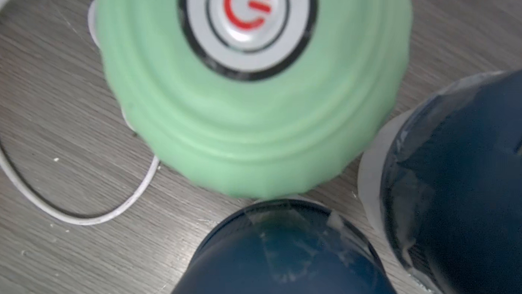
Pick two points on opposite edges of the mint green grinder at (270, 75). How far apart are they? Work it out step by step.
Physical size ~ 6.6 cm
Opposite edges: (105, 75), (403, 75)
Apparent size = 403 - 105 = 298 px
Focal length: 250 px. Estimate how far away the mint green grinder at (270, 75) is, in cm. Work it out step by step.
Distance from the camera = focal length * physical size / apparent size = 250 * 6.6 / 298 = 5.5 cm
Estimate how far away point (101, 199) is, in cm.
16.8
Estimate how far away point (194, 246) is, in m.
0.171
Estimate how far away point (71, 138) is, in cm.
16.5
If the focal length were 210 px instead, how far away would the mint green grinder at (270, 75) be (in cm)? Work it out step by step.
Distance from the camera = focal length * physical size / apparent size = 210 * 6.6 / 298 = 4.7 cm
